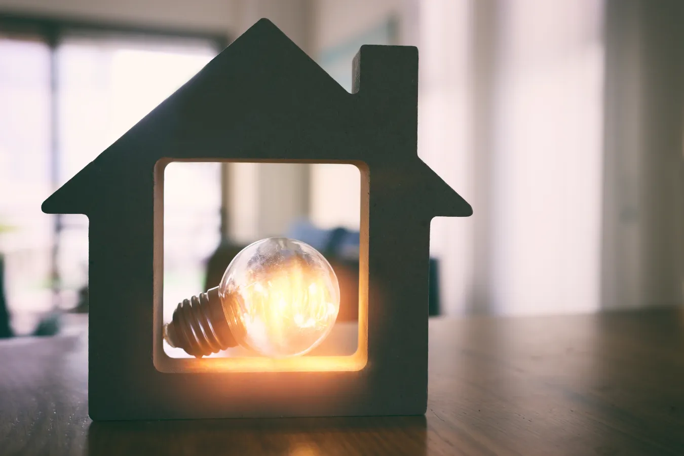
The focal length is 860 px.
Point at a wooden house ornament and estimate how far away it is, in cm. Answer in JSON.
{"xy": [265, 128], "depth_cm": 32.3}
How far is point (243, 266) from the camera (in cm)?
32.2
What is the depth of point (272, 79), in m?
0.323
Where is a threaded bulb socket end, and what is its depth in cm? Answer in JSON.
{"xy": [199, 325], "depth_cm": 32.5}
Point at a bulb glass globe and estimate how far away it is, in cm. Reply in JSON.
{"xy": [279, 297], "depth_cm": 31.8}
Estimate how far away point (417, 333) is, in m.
0.331
